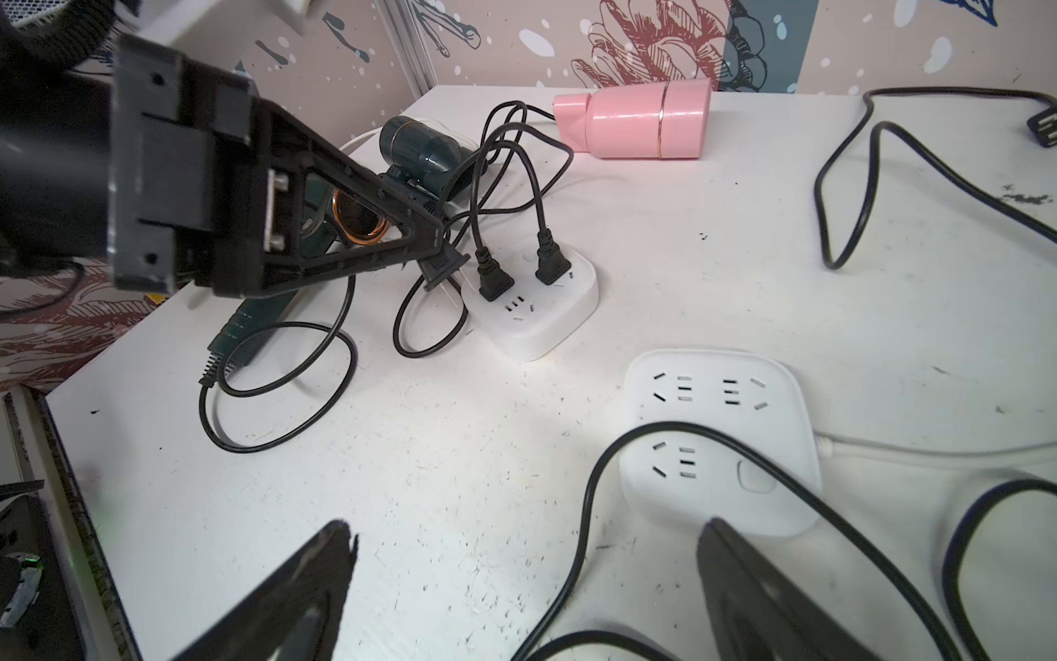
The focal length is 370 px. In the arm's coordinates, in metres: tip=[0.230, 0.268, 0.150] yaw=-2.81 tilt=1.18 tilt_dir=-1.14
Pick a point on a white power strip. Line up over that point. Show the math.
White power strip: at (537, 313)
Spot straight below the gripper: (591, 605)
Gap right in the image ≈ -0.019 m
Gap up in the image ≈ 0.168 m
Image right, in the arm's axes = (cos(yaw), sin(yaw)) = (cos(-2.81), sin(-2.81)) = (-0.946, -0.326)
Image up, in the arm's axes = (-sin(yaw), cos(yaw)) = (0.326, -0.946)
Move = gap right · image right + gap up · image up = -0.019 · (-0.946, -0.326) + 0.168 · (0.326, -0.946) = (0.073, -0.153) m
New position = tip + move = (0.230, 0.268) + (0.073, -0.153) = (0.303, 0.115) m
Distance to move = √(0.073² + (-0.153)²) = 0.170 m
Lined up already (within 0.02 m)? 0.170 ≥ 0.02, so no
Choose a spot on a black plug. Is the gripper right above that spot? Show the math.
Black plug: at (555, 265)
Spot straight below the gripper: (591, 605)
Gap right in the image ≈ -0.001 m
Gap up in the image ≈ 0.200 m
Image right, in the arm's axes = (cos(yaw), sin(yaw)) = (cos(-2.81), sin(-2.81)) = (-0.946, -0.326)
Image up, in the arm's axes = (-sin(yaw), cos(yaw)) = (0.326, -0.946)
Move = gap right · image right + gap up · image up = -0.001 · (-0.946, -0.326) + 0.200 · (0.326, -0.946) = (0.066, -0.189) m
New position = tip + move = (0.230, 0.268) + (0.066, -0.189) = (0.296, 0.079) m
Distance to move = √(0.066² + (-0.189)²) = 0.200 m
Lined up (within 0.02 m)? 0.200 ≥ 0.02, so no
